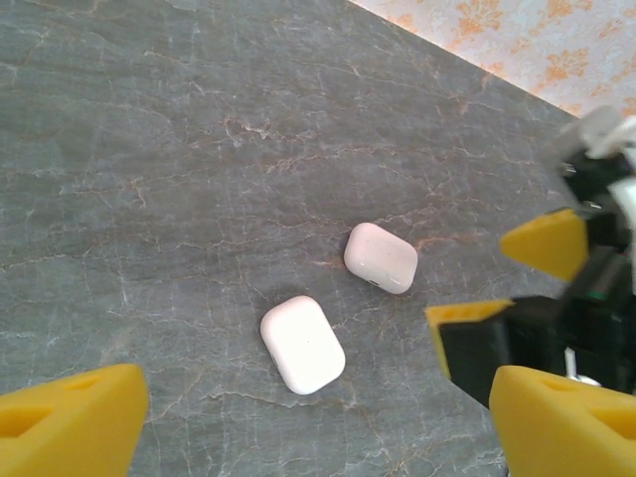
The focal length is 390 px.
**Question:** the white charging case seen at column 305, row 350, width
Give it in centimetres. No need to be exact.
**Answer:** 4 centimetres.

